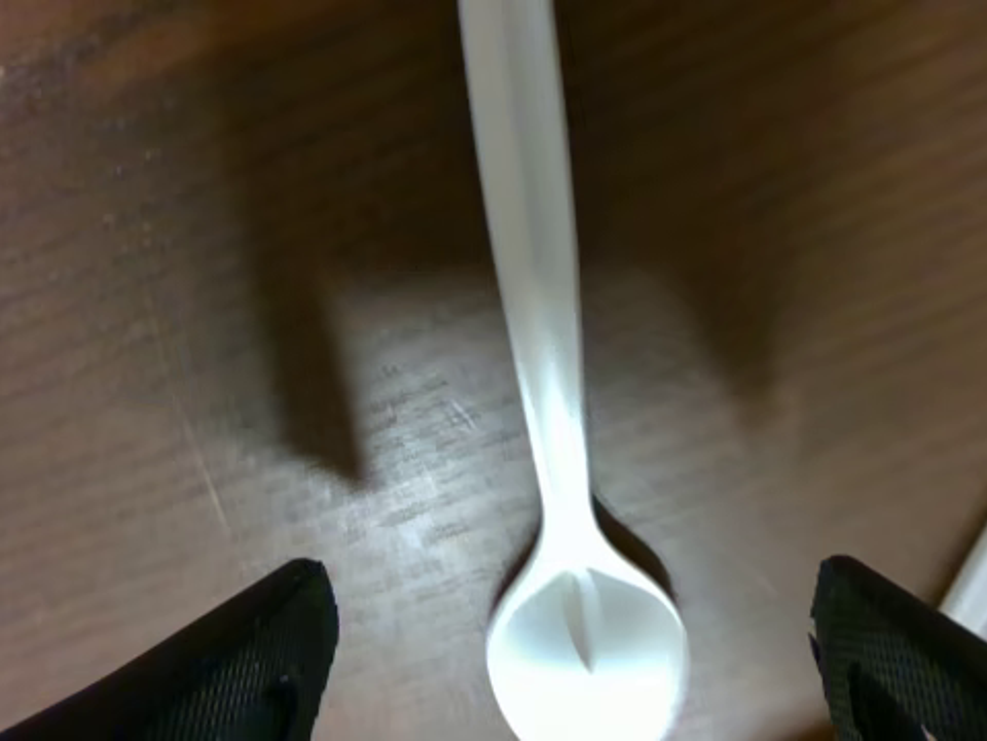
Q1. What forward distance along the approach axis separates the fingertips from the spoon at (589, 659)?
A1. 2.0 centimeters

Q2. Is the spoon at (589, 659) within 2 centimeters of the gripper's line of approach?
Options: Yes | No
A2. No

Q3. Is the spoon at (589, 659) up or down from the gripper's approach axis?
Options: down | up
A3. down

